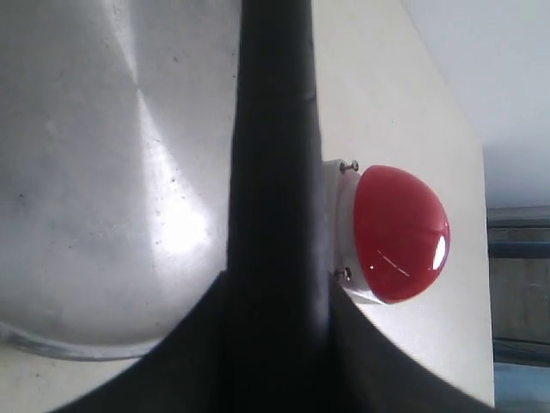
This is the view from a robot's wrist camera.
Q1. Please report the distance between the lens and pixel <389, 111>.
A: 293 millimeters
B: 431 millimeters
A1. B: 431 millimeters

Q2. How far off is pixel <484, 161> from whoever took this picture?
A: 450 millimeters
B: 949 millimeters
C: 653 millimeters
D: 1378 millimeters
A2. B: 949 millimeters

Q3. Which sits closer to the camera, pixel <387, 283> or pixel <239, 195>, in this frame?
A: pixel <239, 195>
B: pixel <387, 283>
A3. A: pixel <239, 195>

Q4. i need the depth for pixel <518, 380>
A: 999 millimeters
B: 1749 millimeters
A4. B: 1749 millimeters

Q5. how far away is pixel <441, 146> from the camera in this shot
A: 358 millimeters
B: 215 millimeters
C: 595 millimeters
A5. C: 595 millimeters

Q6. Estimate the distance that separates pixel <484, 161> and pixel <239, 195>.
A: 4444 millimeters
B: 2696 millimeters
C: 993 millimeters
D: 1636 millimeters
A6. C: 993 millimeters

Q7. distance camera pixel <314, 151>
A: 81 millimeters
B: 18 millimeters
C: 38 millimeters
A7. A: 81 millimeters

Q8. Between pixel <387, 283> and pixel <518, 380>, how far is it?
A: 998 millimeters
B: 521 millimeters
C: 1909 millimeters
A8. C: 1909 millimeters

